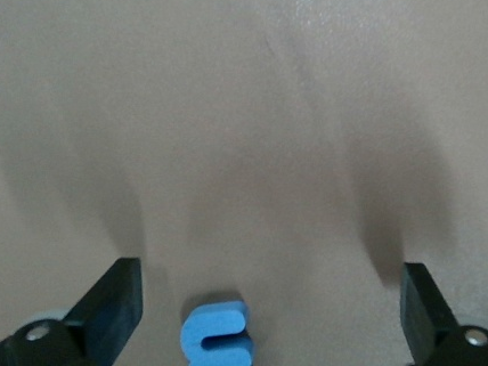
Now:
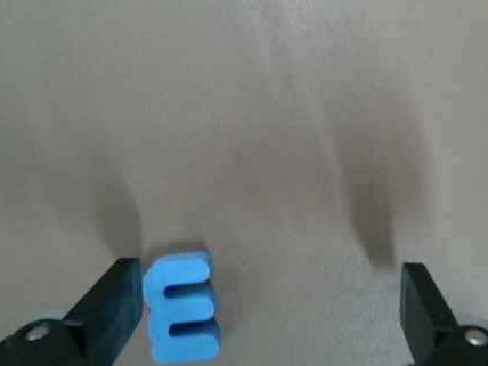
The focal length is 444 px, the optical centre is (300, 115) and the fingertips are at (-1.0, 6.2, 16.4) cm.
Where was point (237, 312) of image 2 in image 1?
[275, 362]
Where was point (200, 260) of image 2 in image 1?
[235, 311]
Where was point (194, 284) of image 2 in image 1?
[231, 335]
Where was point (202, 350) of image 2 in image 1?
out of view
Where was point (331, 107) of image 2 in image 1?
[350, 135]
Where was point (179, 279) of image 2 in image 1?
[216, 331]
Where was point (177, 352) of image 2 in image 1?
out of view
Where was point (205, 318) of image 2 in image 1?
out of view
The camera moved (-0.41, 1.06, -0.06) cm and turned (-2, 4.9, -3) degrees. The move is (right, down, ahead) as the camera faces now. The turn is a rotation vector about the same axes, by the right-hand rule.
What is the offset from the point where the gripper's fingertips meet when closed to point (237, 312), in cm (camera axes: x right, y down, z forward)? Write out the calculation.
Match in image 1: (275, 362)
Lens distortion: small
Without the rotation = (275, 362) rotated by (2, -4.9, 3) degrees = (225, 342)
Parallax in y = 342 - 312 = 30 px
Pixels from centre = 342 - 115 = 227 px
Depth = (focal length * move down - pixels from centre * move ahead) / parallax = (444 * 1.06 - 227 * (-0.06)) / 30 = (470.64 - (-13.62)) / 30 = 484.26 / 30 = 16.1 cm
Right of the camera = (x - centre x) * depth / focal length = (237 - 300) * 16.1 / 444 = -2.3 cm
Down from the camera = (y - centre y) * depth / focal length = (312 - 115) * 16.1 / 444 = 7.1 cm
From the fingertips = (right, down, depth) - fingertips = (-2.3, 7.1, 16.1) - (-1.0, 6.2, 16.4) = (-1.3, 0.9, -0.3) cm
Would closing now pinch that exact spot? yes
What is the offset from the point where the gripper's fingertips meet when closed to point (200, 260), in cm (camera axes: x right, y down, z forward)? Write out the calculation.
Match in image 1: (235, 311)
Lens distortion: small
Without the rotation = (235, 311) rotated by (2, -4.9, 3) degrees = (187, 291)
Parallax in y = 291 - 260 = 31 px
Pixels from centre = 291 - 115 = 176 px
Depth = (focal length * move down - pixels from centre * move ahead) / parallax = (444 * 1.06 - 176 * (-0.06)) / 31 = (470.64 - (-10.56)) / 31 = 481.2 / 31 = 15.5 cm
Right of the camera = (x - centre x) * depth / focal length = (200 - 300) * 15.5 / 444 = -3.5 cm
Down from the camera = (y - centre y) * depth / focal length = (260 - 115) * 15.5 / 444 = 5.1 cm
From the fingertips = (right, down, depth) - fingertips = (-3.5, 5.1, 15.5) - (-1.0, 6.2, 16.4) = (-2.5, -1.1, -0.9) cm
Would closing now pinch that exact spot? maybe
